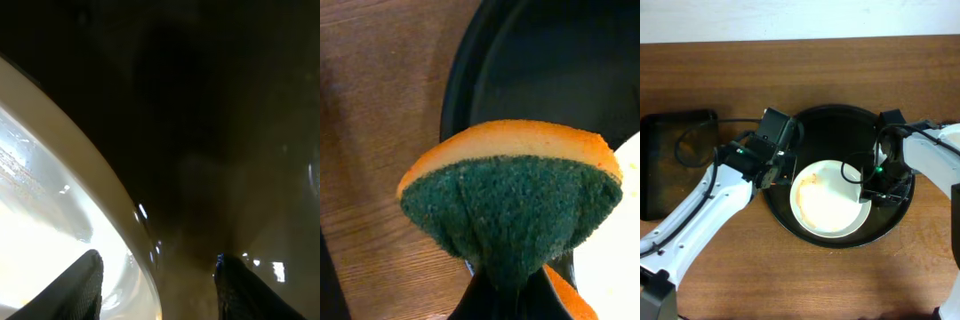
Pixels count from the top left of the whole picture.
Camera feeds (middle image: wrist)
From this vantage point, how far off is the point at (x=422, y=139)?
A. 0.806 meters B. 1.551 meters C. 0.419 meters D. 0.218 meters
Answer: D
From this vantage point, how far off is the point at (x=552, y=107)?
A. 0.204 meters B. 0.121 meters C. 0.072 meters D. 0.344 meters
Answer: A
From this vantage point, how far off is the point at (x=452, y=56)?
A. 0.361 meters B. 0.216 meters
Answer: B
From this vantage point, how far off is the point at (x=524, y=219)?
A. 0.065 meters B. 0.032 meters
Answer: A
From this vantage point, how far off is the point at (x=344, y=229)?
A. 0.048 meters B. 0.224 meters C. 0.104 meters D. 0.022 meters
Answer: B
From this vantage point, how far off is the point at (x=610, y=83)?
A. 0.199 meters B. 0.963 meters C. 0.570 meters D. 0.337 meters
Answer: A
